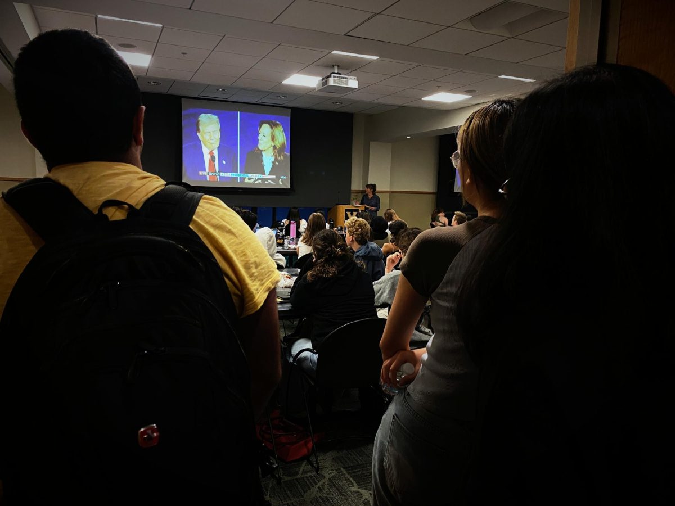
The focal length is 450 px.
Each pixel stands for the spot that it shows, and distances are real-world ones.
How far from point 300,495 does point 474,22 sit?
4.33m

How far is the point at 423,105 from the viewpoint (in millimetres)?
8586

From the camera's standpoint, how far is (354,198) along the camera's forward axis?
10906 mm

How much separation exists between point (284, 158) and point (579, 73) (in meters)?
9.43

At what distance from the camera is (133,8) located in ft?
13.1

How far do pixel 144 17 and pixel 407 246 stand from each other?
3268mm

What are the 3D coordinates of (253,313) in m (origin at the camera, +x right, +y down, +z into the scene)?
(-0.16, 0.12, 0.87)

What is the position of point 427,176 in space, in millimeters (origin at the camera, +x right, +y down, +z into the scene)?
(2309, -1961, 11516)

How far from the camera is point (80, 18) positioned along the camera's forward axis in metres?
4.50

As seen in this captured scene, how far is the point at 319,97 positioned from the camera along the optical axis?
27.8 ft

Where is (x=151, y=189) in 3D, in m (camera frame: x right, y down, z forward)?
(-0.33, -0.11, 0.79)

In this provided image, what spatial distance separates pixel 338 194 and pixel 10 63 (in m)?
6.61

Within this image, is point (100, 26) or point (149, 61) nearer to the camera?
point (100, 26)

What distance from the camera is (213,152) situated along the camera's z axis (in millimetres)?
8984

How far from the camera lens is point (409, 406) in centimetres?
94

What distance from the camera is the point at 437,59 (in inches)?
214

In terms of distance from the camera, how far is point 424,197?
37.9ft

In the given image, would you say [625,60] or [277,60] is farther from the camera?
[277,60]

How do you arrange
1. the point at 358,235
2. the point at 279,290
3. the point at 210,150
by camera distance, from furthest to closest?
the point at 210,150 → the point at 358,235 → the point at 279,290

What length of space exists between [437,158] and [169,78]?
22.4 feet

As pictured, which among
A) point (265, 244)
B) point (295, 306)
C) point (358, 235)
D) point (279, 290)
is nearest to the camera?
point (295, 306)

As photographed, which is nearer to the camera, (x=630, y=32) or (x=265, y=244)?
(x=630, y=32)

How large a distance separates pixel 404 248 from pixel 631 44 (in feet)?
7.35
